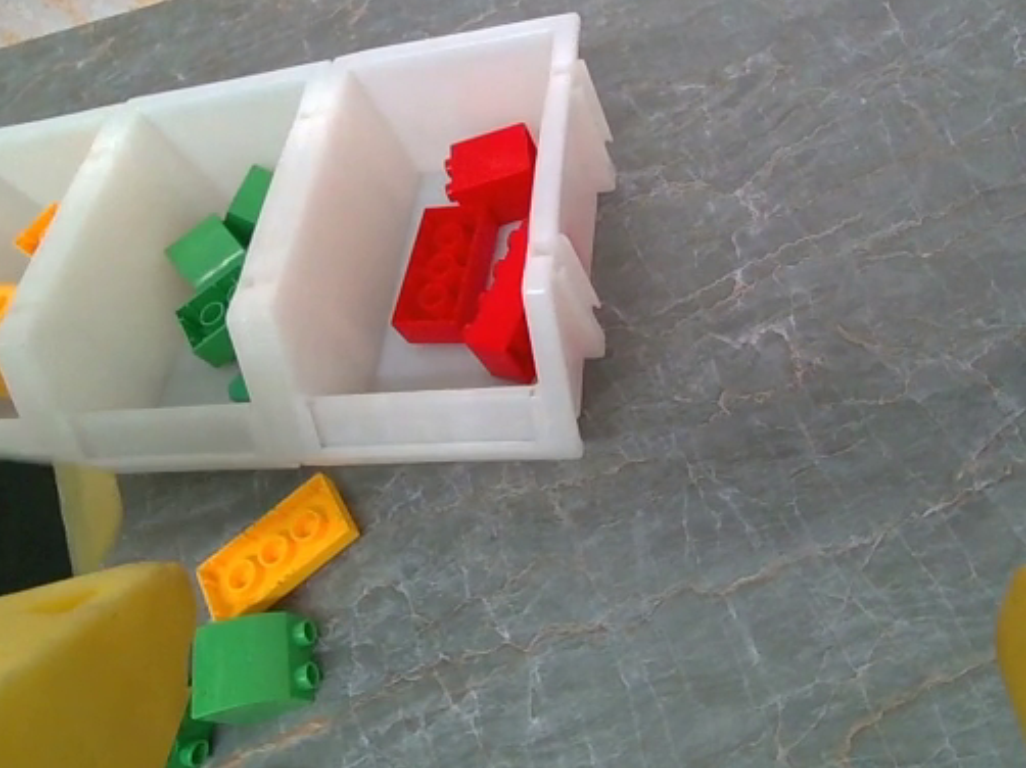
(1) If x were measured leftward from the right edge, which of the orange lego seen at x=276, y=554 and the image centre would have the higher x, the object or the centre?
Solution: the object
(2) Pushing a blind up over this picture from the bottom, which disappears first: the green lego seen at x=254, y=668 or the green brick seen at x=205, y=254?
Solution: the green lego
